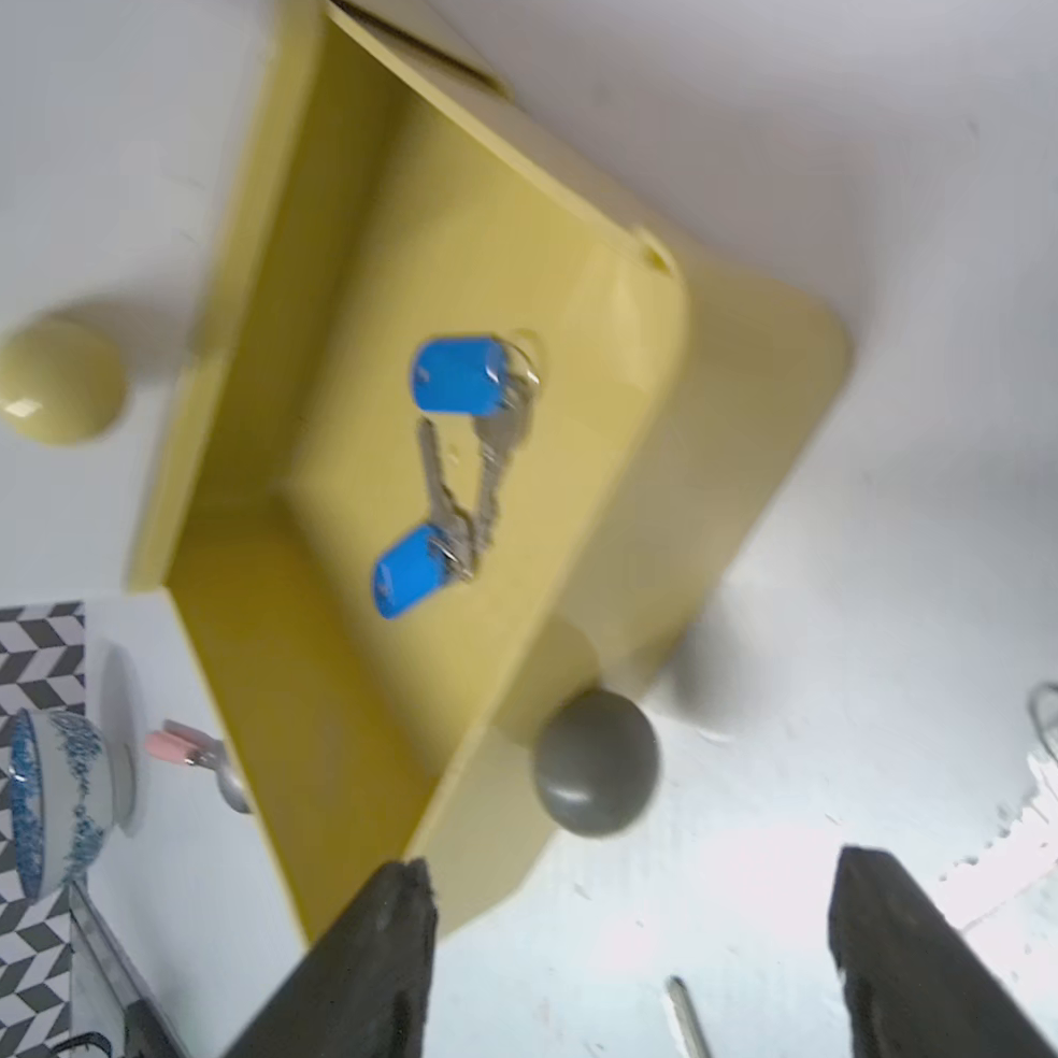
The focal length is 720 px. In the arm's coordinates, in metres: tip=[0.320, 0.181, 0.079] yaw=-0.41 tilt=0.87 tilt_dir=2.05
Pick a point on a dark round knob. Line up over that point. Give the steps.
Dark round knob: at (592, 753)
Spot straight below the gripper: (817, 737)
Error right in the image ≈ -0.026 m
Error up in the image ≈ 0.001 m
Image right, in the arm's axes = (cos(yaw), sin(yaw)) = (cos(-0.41), sin(-0.41)) = (0.917, -0.399)
Image up, in the arm's axes = (-sin(yaw), cos(yaw)) = (0.399, 0.917)
Move = error right × image right + error up × image up = -0.026 × (0.917, -0.399) + 0.001 × (0.399, 0.917) = (-0.023, 0.011) m
Goal = tip + move = (0.320, 0.181) + (-0.023, 0.011) = (0.297, 0.192) m
Length of the move = √((-0.023)² + 0.011²) = 0.025 m
Lined up before the move (within 0.02 m)? 0.025 ≥ 0.02, so no
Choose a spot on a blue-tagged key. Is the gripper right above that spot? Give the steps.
Blue-tagged key: at (457, 368)
Spot straight below the gripper: (817, 737)
Error right in the image ≈ -0.106 m
Error up in the image ≈ 0.080 m
Image right, in the arm's axes = (cos(yaw), sin(yaw)) = (cos(-0.41), sin(-0.41)) = (0.917, -0.399)
Image up, in the arm's axes = (-sin(yaw), cos(yaw)) = (0.399, 0.917)
Move = error right × image right + error up × image up = -0.106 × (0.917, -0.399) + 0.080 × (0.399, 0.917) = (-0.065, 0.116) m
Goal = tip + move = (0.320, 0.181) + (-0.065, 0.116) = (0.255, 0.297) m
Length of the move = √((-0.065)² + 0.116²) = 0.133 m
Lined up (within 0.02 m)? 0.133 ≥ 0.02, so no
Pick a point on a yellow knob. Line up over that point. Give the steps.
Yellow knob: at (55, 368)
Spot straight below the gripper: (817, 737)
Error right in the image ≈ -0.128 m
Error up in the image ≈ 0.071 m
Image right, in the arm's axes = (cos(yaw), sin(yaw)) = (cos(-0.41), sin(-0.41)) = (0.917, -0.399)
Image up, in the arm's axes = (-sin(yaw), cos(yaw)) = (0.399, 0.917)
Move = error right × image right + error up × image up = -0.128 × (0.917, -0.399) + 0.071 × (0.399, 0.917) = (-0.089, 0.116) m
Goal = tip + move = (0.320, 0.181) + (-0.089, 0.116) = (0.231, 0.297) m
Length of the move = √((-0.089)² + 0.116²) = 0.146 m
Lined up before the move (within 0.02 m)? 0.146 ≥ 0.02, so no
